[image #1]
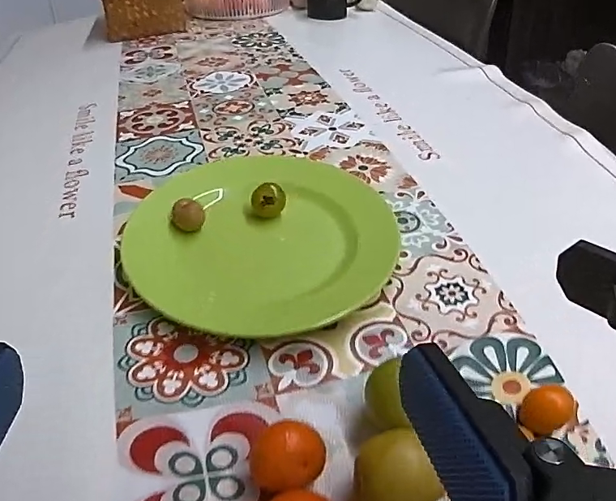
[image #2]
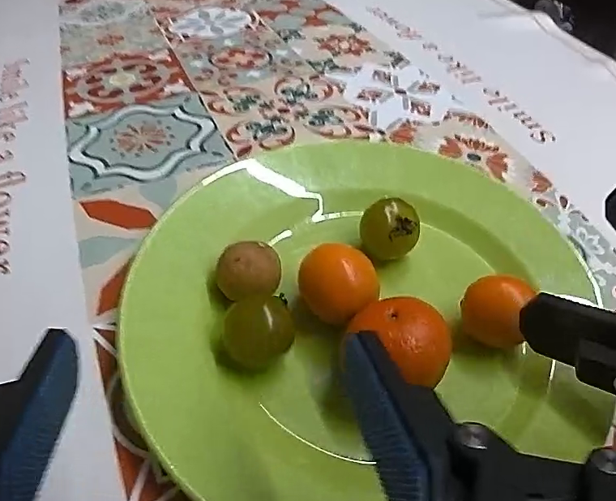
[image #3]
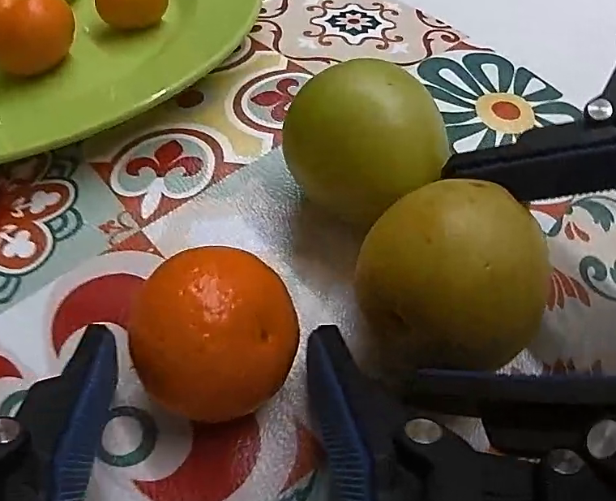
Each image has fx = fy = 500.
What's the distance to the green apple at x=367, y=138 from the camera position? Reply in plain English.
Roughly 12.6 centimeters from the viewpoint.
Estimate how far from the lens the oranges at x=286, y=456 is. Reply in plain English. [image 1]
Estimated at 23.2 centimeters.
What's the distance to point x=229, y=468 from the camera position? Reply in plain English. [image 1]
26.0 centimeters or so.
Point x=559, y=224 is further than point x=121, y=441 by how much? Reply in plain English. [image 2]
10.7 centimeters, approximately.
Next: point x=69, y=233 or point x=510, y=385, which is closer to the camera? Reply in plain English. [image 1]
Point x=510, y=385, it seems.
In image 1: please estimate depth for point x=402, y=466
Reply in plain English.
The camera is 21.8 centimeters from point x=402, y=466.
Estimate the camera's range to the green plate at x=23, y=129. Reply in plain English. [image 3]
Looks like 15.8 centimeters.
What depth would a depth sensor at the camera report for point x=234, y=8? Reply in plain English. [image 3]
Roughly 20.3 centimeters from the viewpoint.
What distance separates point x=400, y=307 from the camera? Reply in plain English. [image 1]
The camera is 35.7 centimeters from point x=400, y=307.
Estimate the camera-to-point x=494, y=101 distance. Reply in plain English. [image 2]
The depth is 37.6 centimeters.
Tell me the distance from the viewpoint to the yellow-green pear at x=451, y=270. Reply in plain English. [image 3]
Roughly 9.9 centimeters from the viewpoint.
